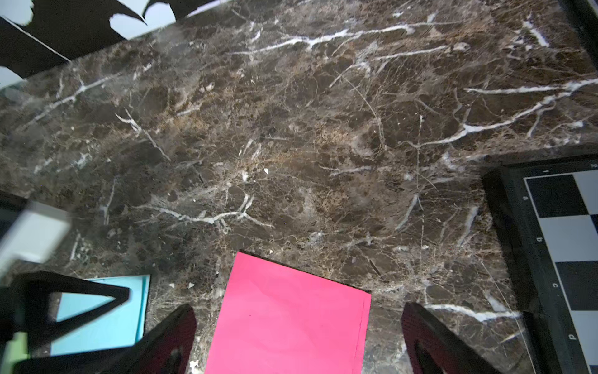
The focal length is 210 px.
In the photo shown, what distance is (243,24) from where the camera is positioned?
357mm

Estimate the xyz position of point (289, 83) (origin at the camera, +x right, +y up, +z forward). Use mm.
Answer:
(-9, 145, 303)

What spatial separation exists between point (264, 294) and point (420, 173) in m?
0.21

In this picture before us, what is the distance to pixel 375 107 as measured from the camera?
263mm

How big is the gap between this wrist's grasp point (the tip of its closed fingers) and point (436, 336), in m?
0.05

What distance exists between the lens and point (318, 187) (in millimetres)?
255

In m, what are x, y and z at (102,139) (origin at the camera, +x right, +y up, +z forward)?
(-0.343, 0.087, 0.372)

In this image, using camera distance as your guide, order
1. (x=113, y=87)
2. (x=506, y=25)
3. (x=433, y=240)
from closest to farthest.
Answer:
(x=433, y=240) → (x=506, y=25) → (x=113, y=87)

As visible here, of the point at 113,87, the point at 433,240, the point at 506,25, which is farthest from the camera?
the point at 113,87

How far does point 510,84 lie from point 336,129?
0.19 metres

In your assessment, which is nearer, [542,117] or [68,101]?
[542,117]

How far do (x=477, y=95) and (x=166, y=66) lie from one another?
47.3cm

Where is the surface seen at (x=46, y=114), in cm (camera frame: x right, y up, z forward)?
(-51.2, 14.8, 43.1)

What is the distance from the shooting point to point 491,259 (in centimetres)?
19.8

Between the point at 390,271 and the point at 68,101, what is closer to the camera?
the point at 390,271

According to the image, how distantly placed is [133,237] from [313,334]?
0.28m

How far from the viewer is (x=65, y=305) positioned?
0.30 meters

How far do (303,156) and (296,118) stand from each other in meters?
0.05

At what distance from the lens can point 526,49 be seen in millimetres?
237

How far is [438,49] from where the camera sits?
0.860 ft

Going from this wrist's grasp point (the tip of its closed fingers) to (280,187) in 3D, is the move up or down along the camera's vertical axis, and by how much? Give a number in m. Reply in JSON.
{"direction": "up", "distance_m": 0.056}

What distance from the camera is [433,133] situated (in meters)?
0.24

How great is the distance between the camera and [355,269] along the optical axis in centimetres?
22.3

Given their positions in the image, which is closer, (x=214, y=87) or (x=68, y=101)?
(x=214, y=87)

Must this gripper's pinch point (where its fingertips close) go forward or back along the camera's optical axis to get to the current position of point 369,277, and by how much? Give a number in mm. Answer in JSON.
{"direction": "forward", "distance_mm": 123}

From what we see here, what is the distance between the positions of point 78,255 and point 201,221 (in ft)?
0.70

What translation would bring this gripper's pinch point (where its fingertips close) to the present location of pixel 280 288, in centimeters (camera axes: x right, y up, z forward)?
(-1.7, -5.0, 14.0)
